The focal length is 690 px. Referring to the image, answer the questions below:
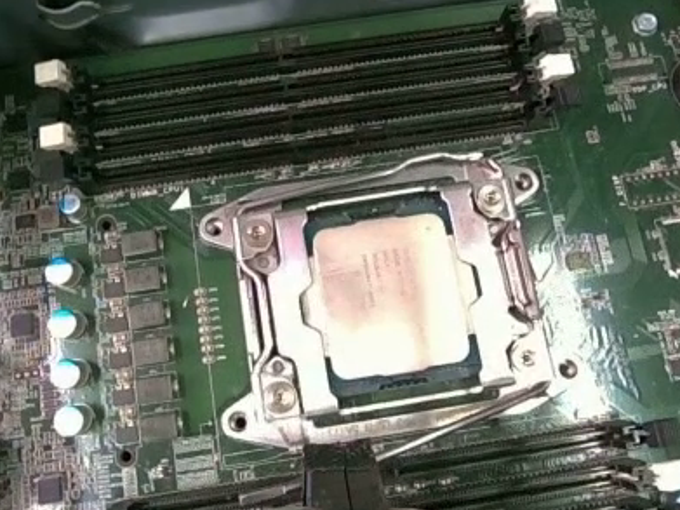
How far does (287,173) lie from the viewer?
20.8 cm

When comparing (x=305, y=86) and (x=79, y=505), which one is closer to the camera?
(x=79, y=505)

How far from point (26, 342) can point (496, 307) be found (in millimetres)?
134

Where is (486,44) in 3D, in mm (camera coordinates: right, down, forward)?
(46, -67, 218)

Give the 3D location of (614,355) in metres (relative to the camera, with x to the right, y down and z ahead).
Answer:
(0.078, 0.029, 0.204)

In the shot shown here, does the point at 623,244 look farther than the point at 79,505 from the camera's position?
Yes

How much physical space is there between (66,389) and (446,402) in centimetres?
10.4

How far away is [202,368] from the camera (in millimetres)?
196

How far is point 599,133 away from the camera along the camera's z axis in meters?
0.22

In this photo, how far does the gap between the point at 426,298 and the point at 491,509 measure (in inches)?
2.28

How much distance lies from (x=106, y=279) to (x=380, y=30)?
11.5 cm

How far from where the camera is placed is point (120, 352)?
0.638 feet

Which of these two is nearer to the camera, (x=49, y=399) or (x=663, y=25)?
(x=49, y=399)

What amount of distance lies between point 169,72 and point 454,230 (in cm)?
9.9

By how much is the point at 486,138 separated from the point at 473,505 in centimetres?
10.6

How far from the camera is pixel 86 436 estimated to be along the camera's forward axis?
7.53 inches

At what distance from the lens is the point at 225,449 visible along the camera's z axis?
193 mm

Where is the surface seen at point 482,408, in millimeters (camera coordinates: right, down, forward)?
(39, 42, 196)

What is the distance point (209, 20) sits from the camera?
21.2 cm

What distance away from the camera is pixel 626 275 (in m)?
0.21

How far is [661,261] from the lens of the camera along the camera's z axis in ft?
0.69
